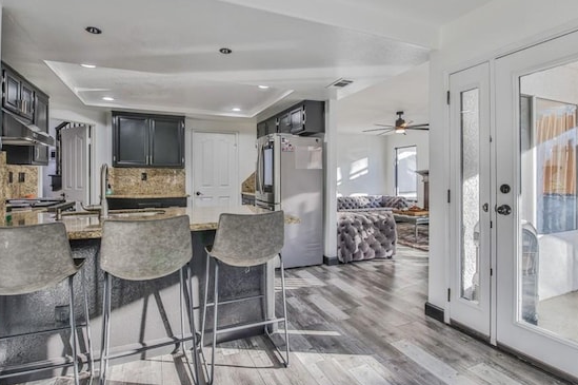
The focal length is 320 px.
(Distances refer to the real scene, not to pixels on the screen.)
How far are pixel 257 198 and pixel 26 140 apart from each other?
9.88 feet

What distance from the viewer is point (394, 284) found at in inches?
143

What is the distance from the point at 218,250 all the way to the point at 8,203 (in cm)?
251

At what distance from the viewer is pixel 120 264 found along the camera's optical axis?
1.68 m

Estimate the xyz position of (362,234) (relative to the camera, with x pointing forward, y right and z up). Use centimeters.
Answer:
(457, 104, -59)

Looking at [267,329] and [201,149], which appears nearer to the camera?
[267,329]

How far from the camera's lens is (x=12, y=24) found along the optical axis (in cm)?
215

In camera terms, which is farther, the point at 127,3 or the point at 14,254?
the point at 127,3

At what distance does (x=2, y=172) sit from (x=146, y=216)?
0.87 m

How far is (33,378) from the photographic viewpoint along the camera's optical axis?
1.96 meters

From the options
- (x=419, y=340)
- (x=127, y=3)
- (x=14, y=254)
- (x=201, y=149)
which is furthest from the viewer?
(x=201, y=149)

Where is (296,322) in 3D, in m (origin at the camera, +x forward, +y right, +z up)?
(2.71, 0.06, -1.07)

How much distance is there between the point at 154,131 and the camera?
17.5 feet

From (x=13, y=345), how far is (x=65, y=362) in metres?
0.30

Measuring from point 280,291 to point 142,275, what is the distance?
189 cm

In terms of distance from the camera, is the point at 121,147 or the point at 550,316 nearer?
the point at 550,316

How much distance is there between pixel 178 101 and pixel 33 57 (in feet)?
7.10

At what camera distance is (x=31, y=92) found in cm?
303

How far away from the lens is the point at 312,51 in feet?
8.77

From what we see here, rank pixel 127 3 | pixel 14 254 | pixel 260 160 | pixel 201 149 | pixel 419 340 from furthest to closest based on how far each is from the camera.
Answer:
pixel 201 149 → pixel 260 160 → pixel 419 340 → pixel 127 3 → pixel 14 254

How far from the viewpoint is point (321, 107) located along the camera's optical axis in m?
4.43

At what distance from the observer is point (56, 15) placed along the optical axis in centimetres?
204

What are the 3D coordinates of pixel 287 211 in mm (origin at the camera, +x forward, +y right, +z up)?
(4295, -12, -246)
